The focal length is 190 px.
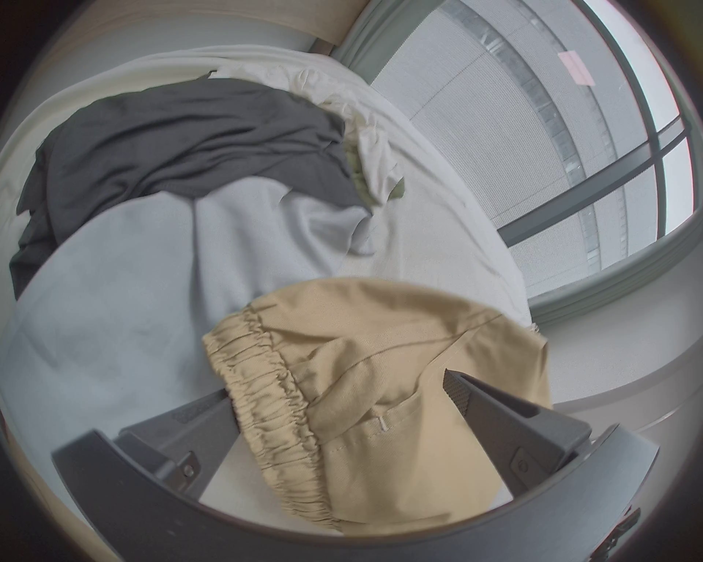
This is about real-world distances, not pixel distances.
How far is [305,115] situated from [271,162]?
7.9 cm

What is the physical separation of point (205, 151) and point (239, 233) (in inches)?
2.61

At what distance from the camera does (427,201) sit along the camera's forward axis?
391mm

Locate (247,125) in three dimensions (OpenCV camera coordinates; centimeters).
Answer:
(-8.1, -12.2, 11.0)

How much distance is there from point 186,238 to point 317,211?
113 millimetres

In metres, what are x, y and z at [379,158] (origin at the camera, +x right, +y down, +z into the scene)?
(0.042, -0.183, 0.252)

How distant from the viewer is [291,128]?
13.6 cm

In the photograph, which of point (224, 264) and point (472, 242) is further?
point (472, 242)

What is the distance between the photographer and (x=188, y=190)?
0.088 metres

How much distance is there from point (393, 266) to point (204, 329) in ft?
0.683

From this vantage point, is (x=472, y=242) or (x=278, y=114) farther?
(x=472, y=242)

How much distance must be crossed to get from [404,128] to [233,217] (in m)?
0.776

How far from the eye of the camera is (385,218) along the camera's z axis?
0.269 m

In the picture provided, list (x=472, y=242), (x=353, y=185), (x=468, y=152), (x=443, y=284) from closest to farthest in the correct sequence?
(x=353, y=185)
(x=443, y=284)
(x=472, y=242)
(x=468, y=152)

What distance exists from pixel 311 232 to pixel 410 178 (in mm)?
335

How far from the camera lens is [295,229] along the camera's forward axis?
0.512 ft

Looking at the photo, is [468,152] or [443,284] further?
[468,152]

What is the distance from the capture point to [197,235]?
9.2cm

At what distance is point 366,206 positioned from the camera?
215 mm

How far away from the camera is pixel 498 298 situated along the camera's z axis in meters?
0.498

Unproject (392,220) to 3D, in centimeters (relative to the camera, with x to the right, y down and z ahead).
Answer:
(6.4, -9.3, 27.8)

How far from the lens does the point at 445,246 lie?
36.1 centimetres

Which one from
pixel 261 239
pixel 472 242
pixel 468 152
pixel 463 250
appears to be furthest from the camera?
pixel 468 152
